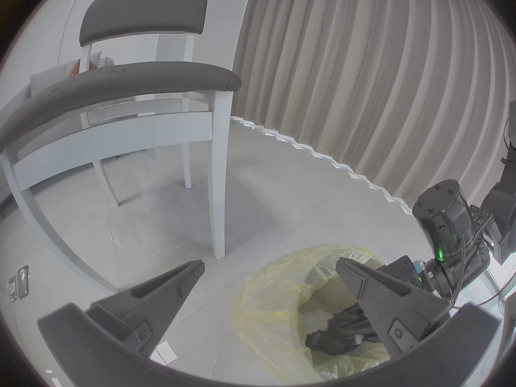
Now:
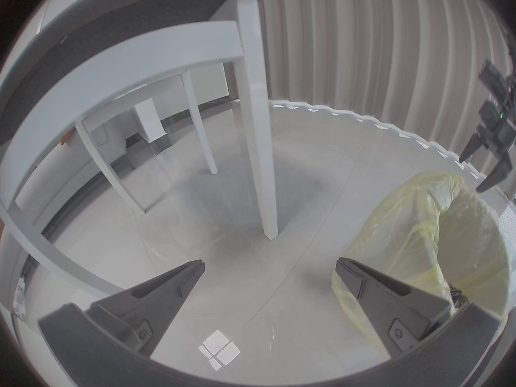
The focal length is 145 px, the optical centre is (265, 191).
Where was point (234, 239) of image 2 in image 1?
[188, 251]
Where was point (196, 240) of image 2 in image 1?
[157, 243]
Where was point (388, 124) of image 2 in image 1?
[360, 175]
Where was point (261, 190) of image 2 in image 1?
[213, 221]
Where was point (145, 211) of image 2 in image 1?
[119, 204]
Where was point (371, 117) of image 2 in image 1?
[347, 166]
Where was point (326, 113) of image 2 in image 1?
[308, 153]
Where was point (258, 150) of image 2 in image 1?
[213, 195]
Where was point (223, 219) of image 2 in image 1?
[184, 231]
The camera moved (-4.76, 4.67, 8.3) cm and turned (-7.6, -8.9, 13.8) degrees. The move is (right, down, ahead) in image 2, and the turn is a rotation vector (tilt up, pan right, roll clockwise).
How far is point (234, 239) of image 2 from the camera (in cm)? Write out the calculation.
Same point in image 1: (188, 251)
Lens distortion: too large to triangulate
Depth by eye: about 37.5 cm
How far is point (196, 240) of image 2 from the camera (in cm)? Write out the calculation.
Same point in image 1: (157, 243)
Lens distortion: too large to triangulate
Depth by eye: about 37.9 cm
